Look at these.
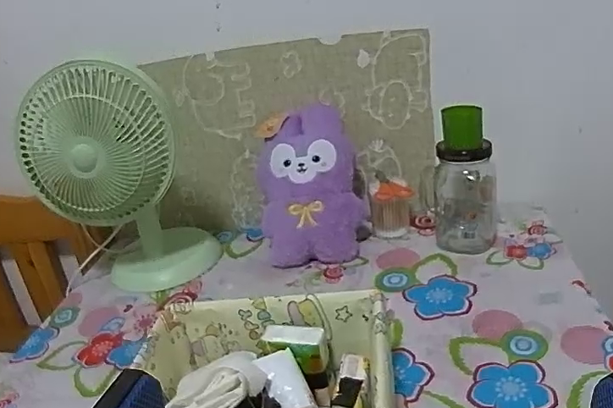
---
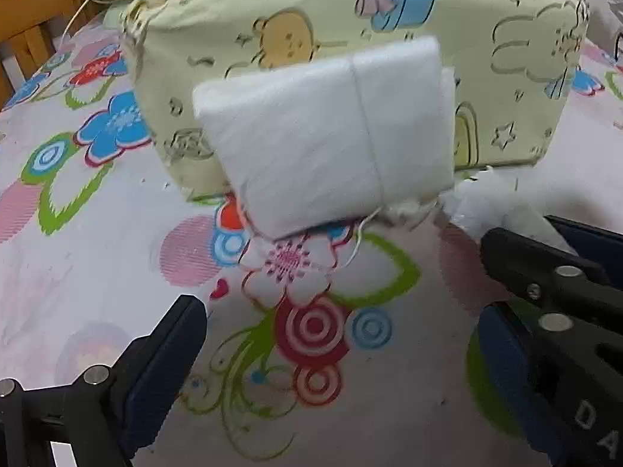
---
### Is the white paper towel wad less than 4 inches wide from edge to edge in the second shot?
Yes.

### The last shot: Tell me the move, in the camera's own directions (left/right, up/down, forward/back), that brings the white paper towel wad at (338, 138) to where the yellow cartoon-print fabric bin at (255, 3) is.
Left by 1.1 inches, up by 1.7 inches, back by 0.7 inches.

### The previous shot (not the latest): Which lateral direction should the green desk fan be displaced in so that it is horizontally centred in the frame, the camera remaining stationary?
Right.

